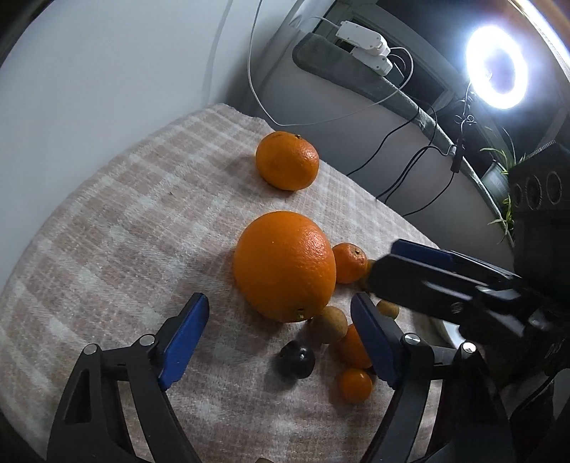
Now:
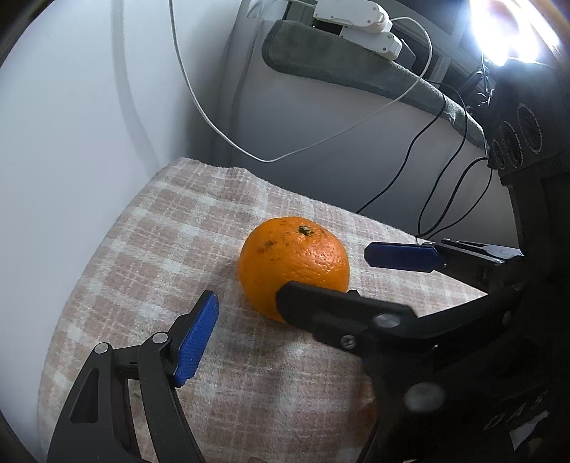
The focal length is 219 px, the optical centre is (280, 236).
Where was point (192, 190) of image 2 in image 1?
[231, 120]
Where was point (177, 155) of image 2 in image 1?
[220, 102]
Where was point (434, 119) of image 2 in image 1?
[406, 122]
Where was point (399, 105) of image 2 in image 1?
[382, 109]
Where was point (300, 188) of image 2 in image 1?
hidden
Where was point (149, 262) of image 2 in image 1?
[203, 140]
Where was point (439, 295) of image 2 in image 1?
[387, 230]
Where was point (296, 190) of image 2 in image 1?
hidden
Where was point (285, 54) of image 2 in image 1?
[308, 57]
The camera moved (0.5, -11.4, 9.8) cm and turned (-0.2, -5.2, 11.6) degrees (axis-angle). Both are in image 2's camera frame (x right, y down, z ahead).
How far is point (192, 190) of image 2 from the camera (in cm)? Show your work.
Same point in image 1: (231, 120)
Lens distortion: too large to triangulate
Estimated depth ≈ 19.7 cm
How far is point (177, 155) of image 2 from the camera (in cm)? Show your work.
Same point in image 1: (220, 102)
Lens distortion: too large to triangulate
Estimated depth ≈ 23.9 cm
